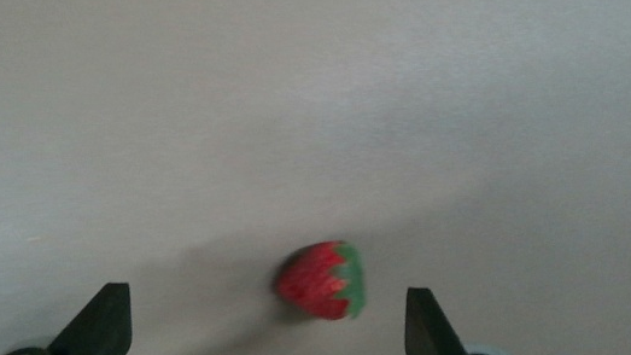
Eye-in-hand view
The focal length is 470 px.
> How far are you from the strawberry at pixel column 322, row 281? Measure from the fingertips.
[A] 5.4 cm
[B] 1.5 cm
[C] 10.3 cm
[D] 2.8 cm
[D]
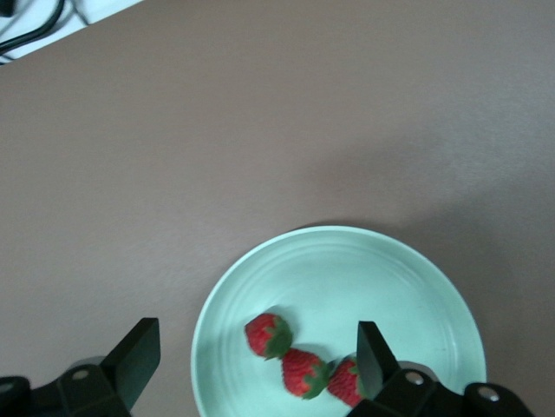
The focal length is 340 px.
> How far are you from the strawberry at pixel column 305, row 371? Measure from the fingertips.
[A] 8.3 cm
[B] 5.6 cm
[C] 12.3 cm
[A]
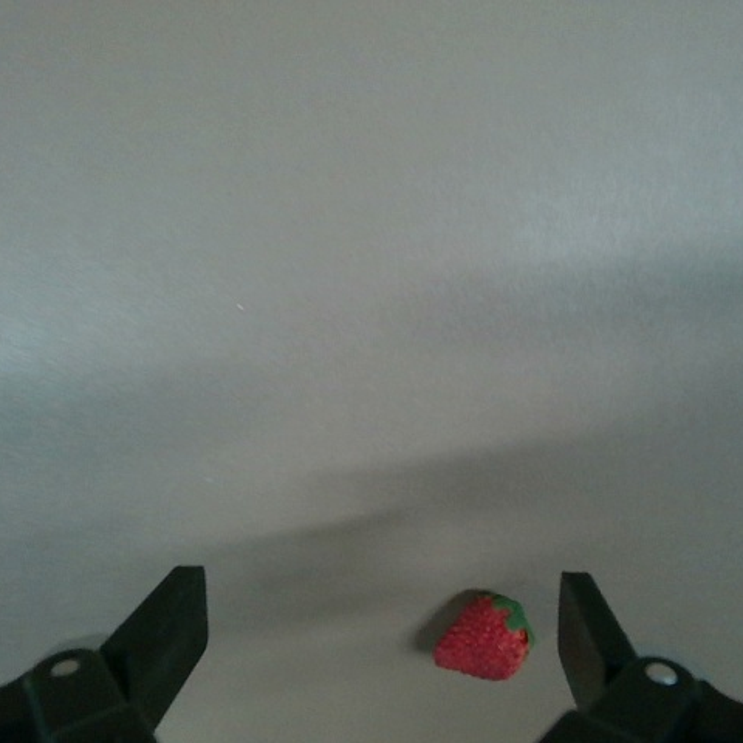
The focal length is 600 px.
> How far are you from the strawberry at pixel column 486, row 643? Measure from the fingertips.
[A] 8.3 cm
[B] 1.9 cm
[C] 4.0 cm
[A]
